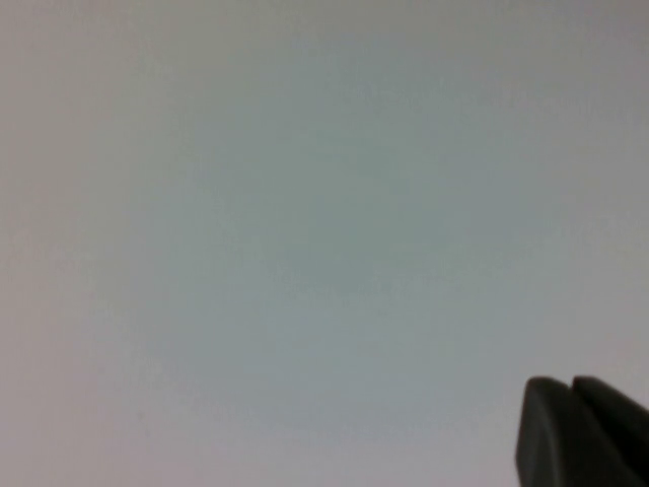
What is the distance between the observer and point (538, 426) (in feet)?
0.346

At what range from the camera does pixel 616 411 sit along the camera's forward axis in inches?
3.94

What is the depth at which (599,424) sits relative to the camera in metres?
0.097
